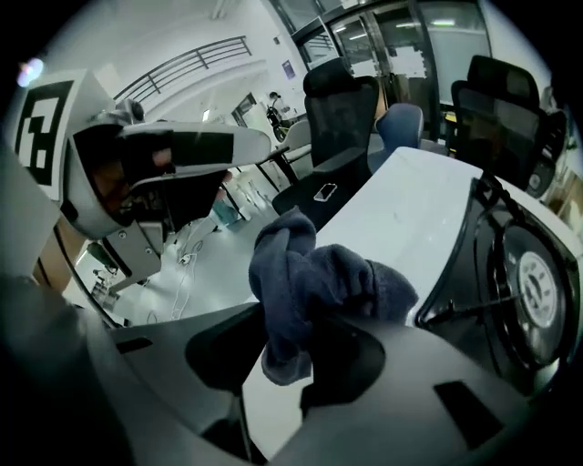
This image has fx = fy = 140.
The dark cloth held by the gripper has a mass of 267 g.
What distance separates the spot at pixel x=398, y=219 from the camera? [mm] 193
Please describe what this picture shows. The picture shows a wide-angle view of a robotic gripper holding a bunched dark cloth beside a white table, with office chairs, glass doors and another piece of robotic equipment in the room.
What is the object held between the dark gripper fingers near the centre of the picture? It is a bunched piece of dark greyish-blue cloth.
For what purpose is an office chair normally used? An office chair is normally used for sitting at a desk or table.
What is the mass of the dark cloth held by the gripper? The mass of the dark cloth is 267 g.
